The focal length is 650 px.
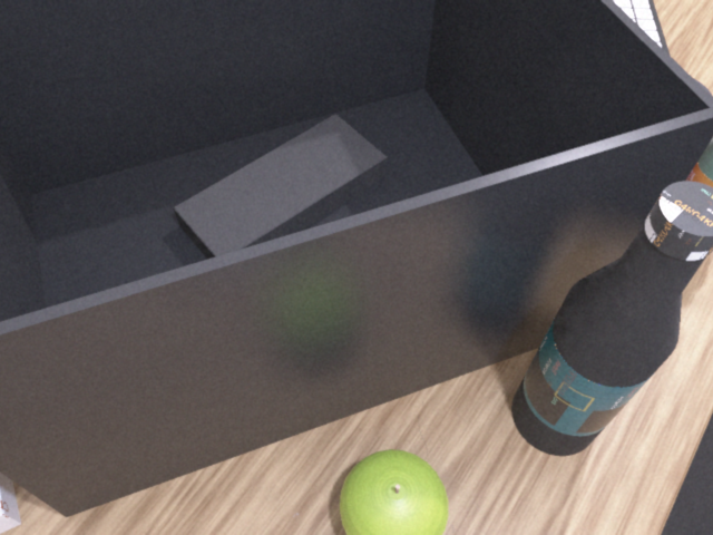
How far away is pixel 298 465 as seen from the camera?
1.470ft

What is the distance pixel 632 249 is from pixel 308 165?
1.044 feet

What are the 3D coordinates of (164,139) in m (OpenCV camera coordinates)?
(-0.174, -0.116, 0.586)

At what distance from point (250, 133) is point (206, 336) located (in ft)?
1.14

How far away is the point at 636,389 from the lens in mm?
369

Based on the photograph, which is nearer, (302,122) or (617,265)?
(617,265)

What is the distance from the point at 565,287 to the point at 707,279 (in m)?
0.19

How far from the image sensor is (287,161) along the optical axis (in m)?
0.57

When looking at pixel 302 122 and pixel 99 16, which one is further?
pixel 302 122

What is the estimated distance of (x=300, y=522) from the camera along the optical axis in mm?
427

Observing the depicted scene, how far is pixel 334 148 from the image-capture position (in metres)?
0.58

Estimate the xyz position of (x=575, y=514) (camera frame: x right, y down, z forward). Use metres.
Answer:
(0.143, 0.161, 0.433)

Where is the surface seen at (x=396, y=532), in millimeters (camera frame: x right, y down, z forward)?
(22, 150, 372)

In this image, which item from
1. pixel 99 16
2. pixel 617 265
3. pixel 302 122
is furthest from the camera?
pixel 302 122

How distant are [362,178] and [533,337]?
0.20 meters

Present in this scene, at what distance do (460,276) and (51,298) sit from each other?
341 millimetres

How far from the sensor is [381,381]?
1.442ft

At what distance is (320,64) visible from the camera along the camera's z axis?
585 millimetres

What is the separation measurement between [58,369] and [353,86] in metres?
0.42

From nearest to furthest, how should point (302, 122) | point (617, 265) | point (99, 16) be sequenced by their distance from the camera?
point (617, 265) < point (99, 16) < point (302, 122)

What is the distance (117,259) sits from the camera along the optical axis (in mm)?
539

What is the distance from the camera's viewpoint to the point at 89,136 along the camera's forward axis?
55.2 cm
